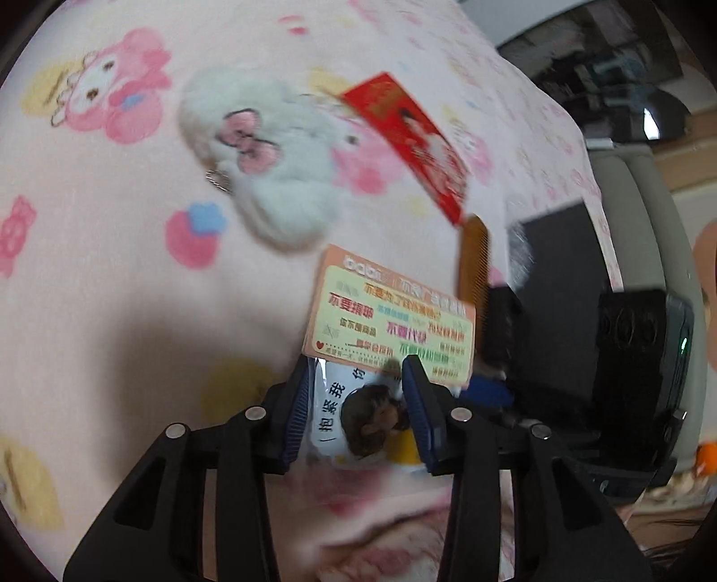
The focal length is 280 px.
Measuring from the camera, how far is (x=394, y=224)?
0.17 metres

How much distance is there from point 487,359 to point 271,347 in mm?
178

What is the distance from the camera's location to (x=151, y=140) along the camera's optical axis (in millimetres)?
81

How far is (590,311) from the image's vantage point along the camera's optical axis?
18.9cm

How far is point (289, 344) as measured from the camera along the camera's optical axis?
116 millimetres

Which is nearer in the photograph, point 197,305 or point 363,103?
point 197,305

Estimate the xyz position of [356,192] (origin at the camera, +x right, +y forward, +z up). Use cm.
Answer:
(0.0, 15.0, 5.7)

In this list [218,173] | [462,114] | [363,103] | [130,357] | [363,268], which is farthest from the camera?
[462,114]

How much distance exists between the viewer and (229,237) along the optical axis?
10.5cm

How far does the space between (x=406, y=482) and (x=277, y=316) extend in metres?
0.13

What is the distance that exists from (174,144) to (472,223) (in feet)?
0.75

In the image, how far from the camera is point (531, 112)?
58.7cm

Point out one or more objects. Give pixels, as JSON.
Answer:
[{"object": "fluffy white toy", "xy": [269, 157]}]

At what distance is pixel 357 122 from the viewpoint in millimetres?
157

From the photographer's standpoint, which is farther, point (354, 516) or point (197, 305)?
point (354, 516)

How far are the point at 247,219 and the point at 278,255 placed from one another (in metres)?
0.02

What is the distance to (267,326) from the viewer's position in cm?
11.2

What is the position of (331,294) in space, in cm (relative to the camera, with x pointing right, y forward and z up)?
(-1.1, 12.3, -0.1)
